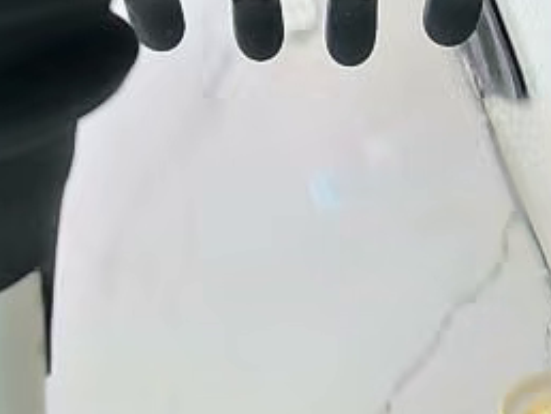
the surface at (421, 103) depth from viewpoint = 32.6 inches.
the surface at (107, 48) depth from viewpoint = 2.7 inches.
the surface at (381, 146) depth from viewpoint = 33.5 inches.
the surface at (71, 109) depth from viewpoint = 2.7 inches.
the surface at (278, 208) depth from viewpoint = 35.3 inches.
